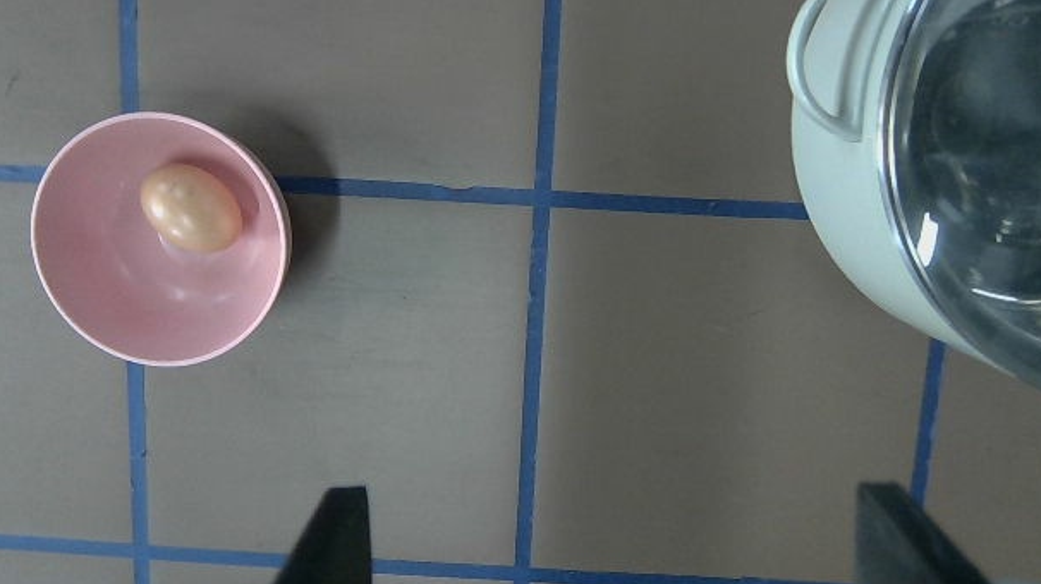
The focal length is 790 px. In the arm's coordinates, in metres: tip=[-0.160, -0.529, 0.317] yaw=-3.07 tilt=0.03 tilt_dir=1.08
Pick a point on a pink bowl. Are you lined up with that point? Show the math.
Pink bowl: at (157, 303)
Where the gripper would land: (576, 246)
Error right in the image ~ -0.238 m
Error up in the image ~ -0.026 m
Image right, in the arm's axes = (cos(yaw), sin(yaw)) = (cos(-3.07), sin(-3.07)) = (-0.997, -0.072)
Image up, in the arm's axes = (-sin(yaw), cos(yaw)) = (0.072, -0.997)
Move = error right * image right + error up * image up = -0.238 * (-0.997, -0.072) + (-0.026) * (0.072, -0.997) = (0.235, 0.043) m
New position = tip + move = (-0.160, -0.529) + (0.235, 0.043) = (0.075, -0.486) m
Distance to move = sqrt(0.235**2 + 0.043**2) = 0.239 m
Lined up (within 0.02 m)? 0.239 >= 0.02, so no
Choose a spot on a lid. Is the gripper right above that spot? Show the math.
Lid: at (985, 146)
Where the gripper would land: (576, 246)
Error right in the image ~ 0.213 m
Error up in the image ~ 0.058 m
Image right, in the arm's axes = (cos(yaw), sin(yaw)) = (cos(-3.07), sin(-3.07)) = (-0.997, -0.072)
Image up, in the arm's axes = (-sin(yaw), cos(yaw)) = (0.072, -0.997)
Move = error right * image right + error up * image up = 0.213 * (-0.997, -0.072) + 0.058 * (0.072, -0.997) = (-0.208, -0.073) m
New position = tip + move = (-0.160, -0.529) + (-0.208, -0.073) = (-0.368, -0.602) m
Distance to move = sqrt((-0.208)**2 + (-0.073)**2) = 0.220 m
Lined up (within 0.02 m)? 0.220 >= 0.02, so no
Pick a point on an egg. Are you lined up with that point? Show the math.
Egg: at (188, 203)
Where the gripper would land: (576, 246)
Error right in the image ~ -0.216 m
Error up in the image ~ 0.031 m
Image right, in the arm's axes = (cos(yaw), sin(yaw)) = (cos(-3.07), sin(-3.07)) = (-0.997, -0.072)
Image up, in the arm's axes = (-sin(yaw), cos(yaw)) = (0.072, -0.997)
Move = error right * image right + error up * image up = -0.216 * (-0.997, -0.072) + 0.031 * (0.072, -0.997) = (0.218, -0.015) m
New position = tip + move = (-0.160, -0.529) + (0.218, -0.015) = (0.058, -0.544) m
Distance to move = sqrt(0.218**2 + (-0.015)**2) = 0.219 m
Lined up (within 0.02 m)? 0.219 >= 0.02, so no
